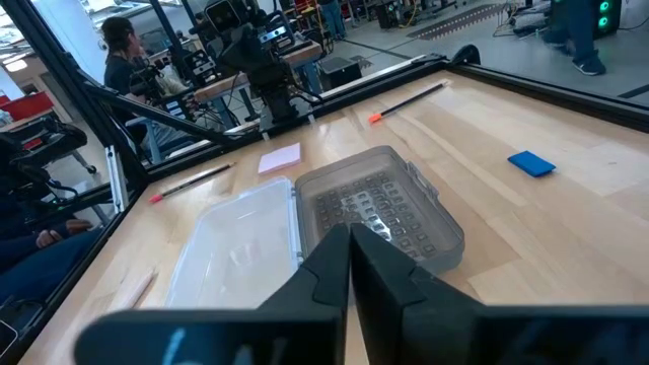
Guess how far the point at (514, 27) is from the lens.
3415 mm
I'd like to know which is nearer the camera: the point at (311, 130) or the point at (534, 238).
the point at (534, 238)
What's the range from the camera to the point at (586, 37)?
2514 mm
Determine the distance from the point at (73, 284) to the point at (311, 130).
481 mm
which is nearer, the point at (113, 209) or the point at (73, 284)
the point at (73, 284)
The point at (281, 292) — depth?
61 mm
